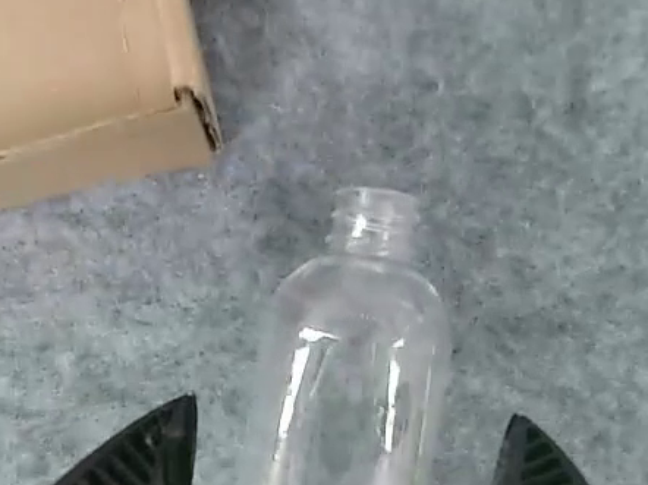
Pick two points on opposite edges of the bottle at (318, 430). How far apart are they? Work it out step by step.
Actual size: about 4.8 cm
Edges: (249, 419), (433, 448)
Apparent size = sqrt((433 - 249)^2 + (448 - 419)^2) = 186 px
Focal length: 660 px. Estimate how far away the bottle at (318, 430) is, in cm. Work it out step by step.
Depth = focal length * actual size / apparent size = 660 * 4.8 / 186 = 17.0 cm
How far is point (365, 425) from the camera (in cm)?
17.3
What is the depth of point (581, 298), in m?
0.169
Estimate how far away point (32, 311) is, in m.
0.176
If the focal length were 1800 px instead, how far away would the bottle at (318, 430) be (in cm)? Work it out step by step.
Depth = focal length * actual size / apparent size = 1800 * 4.8 / 186 = 46.5 cm
